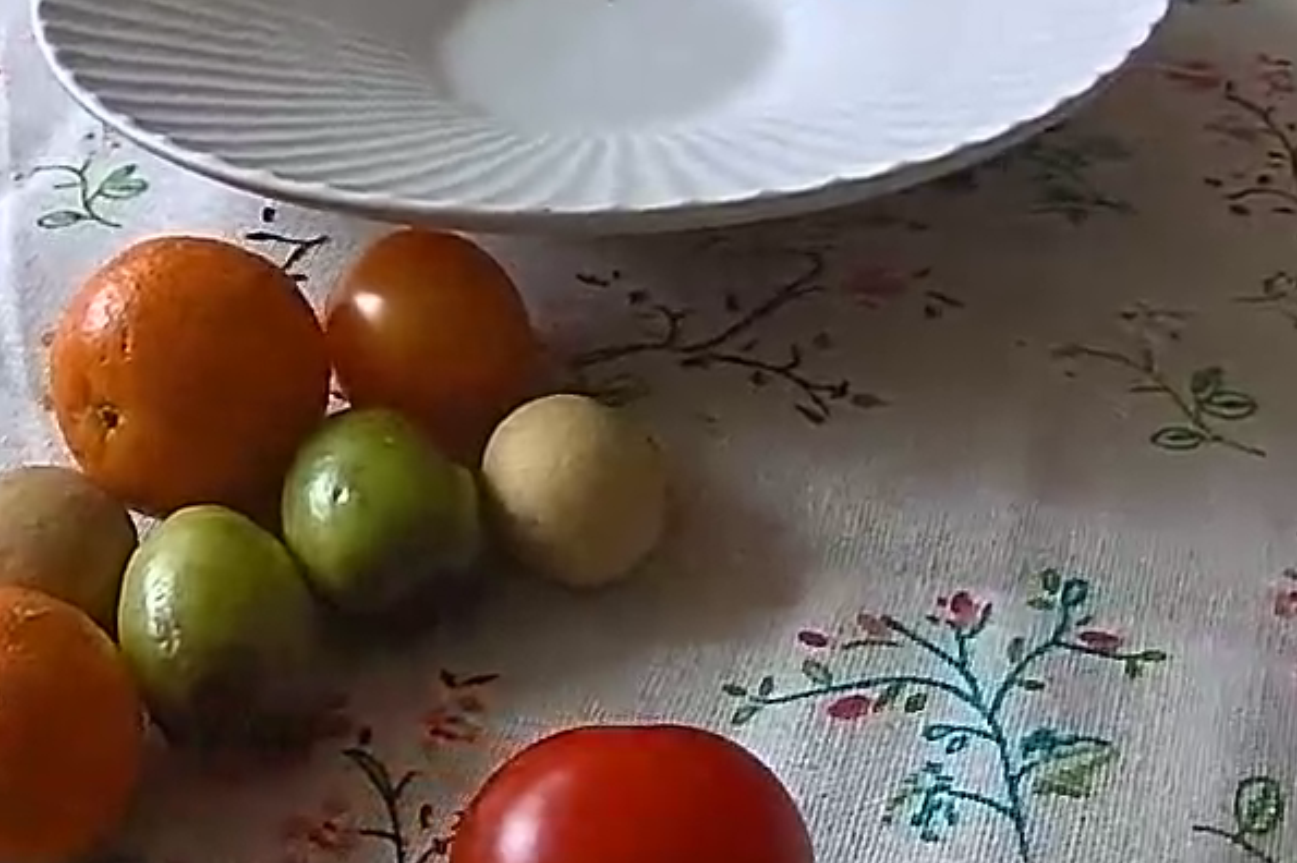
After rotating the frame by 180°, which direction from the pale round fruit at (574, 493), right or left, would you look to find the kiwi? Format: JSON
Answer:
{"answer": "right"}
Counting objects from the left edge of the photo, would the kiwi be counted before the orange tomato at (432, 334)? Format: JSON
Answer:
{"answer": "yes"}
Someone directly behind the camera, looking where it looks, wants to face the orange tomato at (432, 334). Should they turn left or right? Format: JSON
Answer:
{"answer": "left"}
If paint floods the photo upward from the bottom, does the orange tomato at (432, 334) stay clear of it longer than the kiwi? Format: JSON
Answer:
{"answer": "yes"}
